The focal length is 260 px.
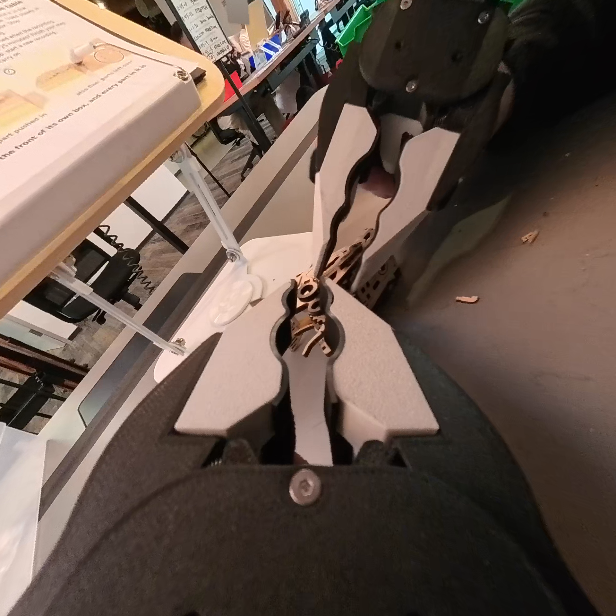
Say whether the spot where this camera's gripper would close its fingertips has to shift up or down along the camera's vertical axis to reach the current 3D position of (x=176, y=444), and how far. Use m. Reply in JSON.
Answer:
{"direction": "down", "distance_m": 0.047}

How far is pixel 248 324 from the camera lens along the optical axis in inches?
3.87

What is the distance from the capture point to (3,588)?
20.8cm

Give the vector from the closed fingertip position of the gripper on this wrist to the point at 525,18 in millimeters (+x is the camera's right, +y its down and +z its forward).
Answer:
(153, -188, 30)

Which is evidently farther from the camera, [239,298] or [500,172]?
[239,298]

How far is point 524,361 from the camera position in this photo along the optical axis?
0.133 m

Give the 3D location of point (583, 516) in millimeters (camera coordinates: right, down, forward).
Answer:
(103, 78, 96)

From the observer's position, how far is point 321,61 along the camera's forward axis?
294.9 cm

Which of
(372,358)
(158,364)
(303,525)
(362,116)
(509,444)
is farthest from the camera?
(158,364)

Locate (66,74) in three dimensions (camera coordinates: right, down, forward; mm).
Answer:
(-188, -182, 201)

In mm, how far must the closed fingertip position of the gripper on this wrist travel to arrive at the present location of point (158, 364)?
263

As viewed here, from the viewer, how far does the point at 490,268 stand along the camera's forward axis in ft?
0.561

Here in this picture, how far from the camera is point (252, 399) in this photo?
0.070 meters

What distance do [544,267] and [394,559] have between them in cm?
18.1

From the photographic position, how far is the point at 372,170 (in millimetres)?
194

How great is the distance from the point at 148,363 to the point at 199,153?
584.5 centimetres

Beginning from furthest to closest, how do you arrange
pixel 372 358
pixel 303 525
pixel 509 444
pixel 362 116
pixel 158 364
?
pixel 158 364 → pixel 362 116 → pixel 509 444 → pixel 372 358 → pixel 303 525

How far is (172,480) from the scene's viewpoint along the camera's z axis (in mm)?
54

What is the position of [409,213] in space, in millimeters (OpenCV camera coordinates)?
(57, -54, 147)

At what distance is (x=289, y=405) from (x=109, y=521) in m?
0.140

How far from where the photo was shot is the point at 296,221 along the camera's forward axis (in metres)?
0.354

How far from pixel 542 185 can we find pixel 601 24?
10.7 centimetres

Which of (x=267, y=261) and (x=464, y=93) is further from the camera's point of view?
(x=267, y=261)

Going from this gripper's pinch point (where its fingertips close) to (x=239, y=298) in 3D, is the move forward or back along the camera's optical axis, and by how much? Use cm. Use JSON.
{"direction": "forward", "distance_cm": 14.3}

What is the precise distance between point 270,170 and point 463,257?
48.0 cm

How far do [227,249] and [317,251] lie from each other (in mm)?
208

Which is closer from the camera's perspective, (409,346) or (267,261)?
(409,346)
